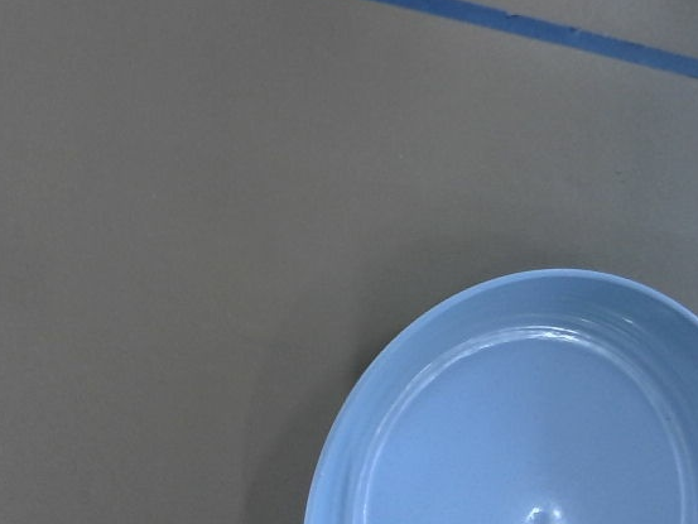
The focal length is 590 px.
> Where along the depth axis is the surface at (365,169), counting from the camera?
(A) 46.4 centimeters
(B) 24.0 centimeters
(B)
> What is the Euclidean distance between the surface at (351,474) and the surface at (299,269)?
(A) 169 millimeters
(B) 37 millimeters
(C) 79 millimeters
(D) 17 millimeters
(C)
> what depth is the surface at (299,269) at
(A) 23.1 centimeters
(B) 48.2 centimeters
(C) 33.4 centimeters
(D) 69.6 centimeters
(A)
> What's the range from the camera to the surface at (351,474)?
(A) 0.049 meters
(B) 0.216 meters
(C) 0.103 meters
(B)
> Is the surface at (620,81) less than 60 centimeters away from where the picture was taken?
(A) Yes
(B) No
(A)
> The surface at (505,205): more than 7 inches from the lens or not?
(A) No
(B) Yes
(B)
